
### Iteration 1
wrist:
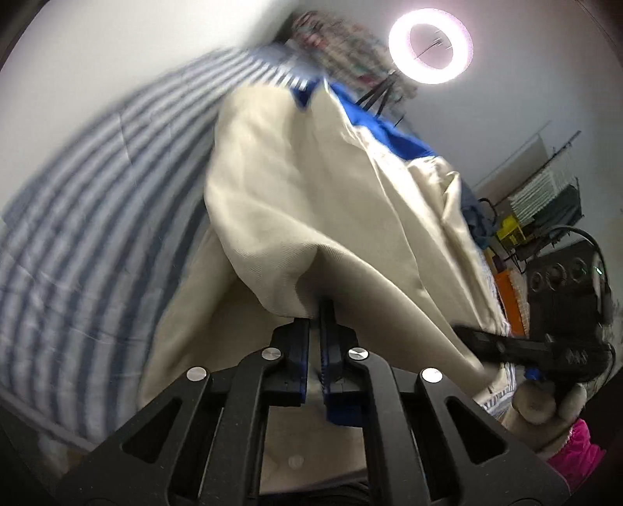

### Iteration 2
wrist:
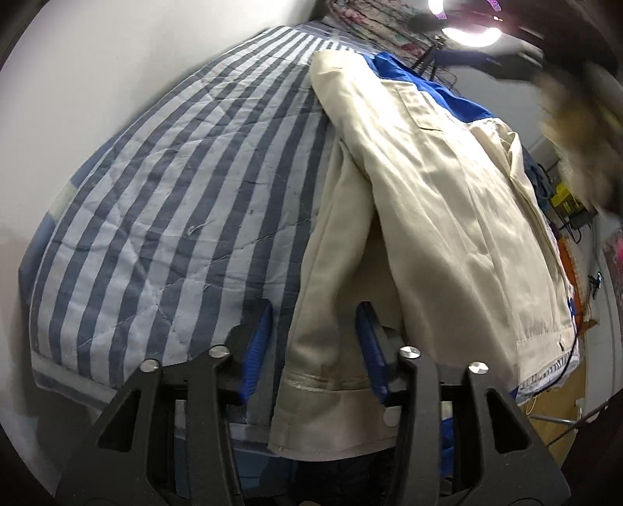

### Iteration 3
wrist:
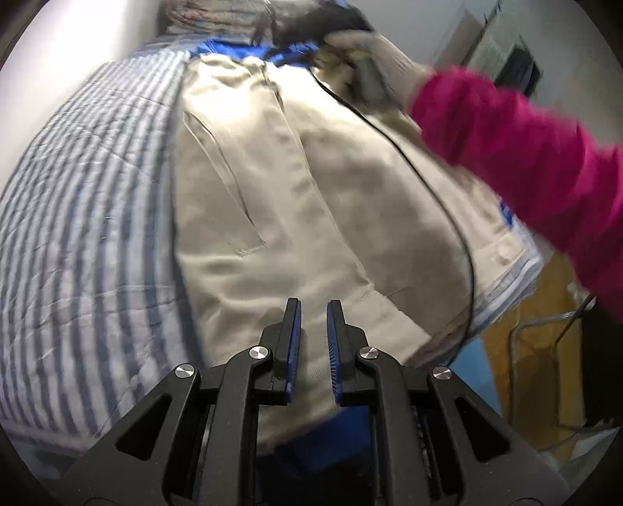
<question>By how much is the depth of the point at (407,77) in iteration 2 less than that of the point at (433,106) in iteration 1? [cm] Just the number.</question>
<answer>111.8</answer>
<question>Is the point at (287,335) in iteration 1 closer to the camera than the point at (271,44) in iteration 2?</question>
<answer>yes</answer>

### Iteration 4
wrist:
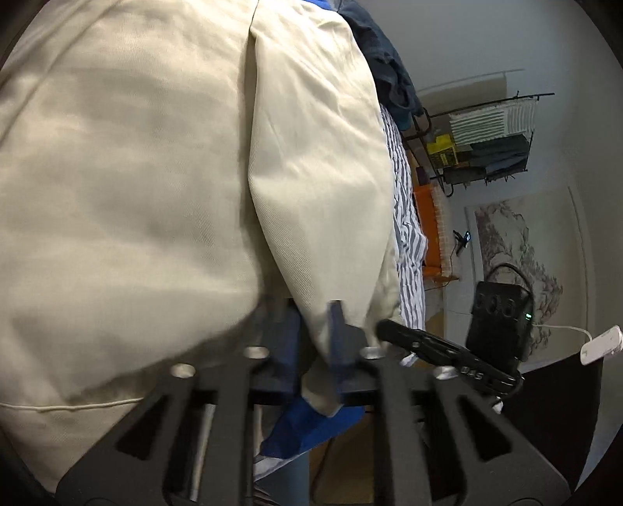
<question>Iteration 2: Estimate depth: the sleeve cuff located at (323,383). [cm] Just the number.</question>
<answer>10.6</answer>
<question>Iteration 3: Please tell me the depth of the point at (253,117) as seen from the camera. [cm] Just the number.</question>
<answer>20.8</answer>
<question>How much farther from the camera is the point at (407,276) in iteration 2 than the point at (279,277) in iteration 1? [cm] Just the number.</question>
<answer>2.1</answer>
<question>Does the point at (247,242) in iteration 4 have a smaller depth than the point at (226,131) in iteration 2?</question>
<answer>yes</answer>
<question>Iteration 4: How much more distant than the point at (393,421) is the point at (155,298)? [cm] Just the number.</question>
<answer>2.4</answer>
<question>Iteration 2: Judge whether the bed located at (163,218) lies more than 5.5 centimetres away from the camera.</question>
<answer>yes</answer>
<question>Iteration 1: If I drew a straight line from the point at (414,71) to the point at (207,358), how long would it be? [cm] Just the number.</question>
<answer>89.6</answer>
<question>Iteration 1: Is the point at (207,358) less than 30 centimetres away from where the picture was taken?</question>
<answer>yes</answer>
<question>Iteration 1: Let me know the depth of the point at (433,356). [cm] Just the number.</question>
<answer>10.8</answer>
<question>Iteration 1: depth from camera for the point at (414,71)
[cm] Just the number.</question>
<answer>58.2</answer>
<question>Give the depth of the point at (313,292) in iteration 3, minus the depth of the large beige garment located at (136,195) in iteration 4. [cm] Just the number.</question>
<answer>6.6</answer>
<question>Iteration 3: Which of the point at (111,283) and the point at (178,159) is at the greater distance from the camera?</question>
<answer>point at (178,159)</answer>
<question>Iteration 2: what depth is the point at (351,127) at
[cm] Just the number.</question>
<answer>17.2</answer>
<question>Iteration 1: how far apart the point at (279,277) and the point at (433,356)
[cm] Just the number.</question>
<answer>9.3</answer>
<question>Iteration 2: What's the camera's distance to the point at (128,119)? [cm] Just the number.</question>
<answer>16.0</answer>
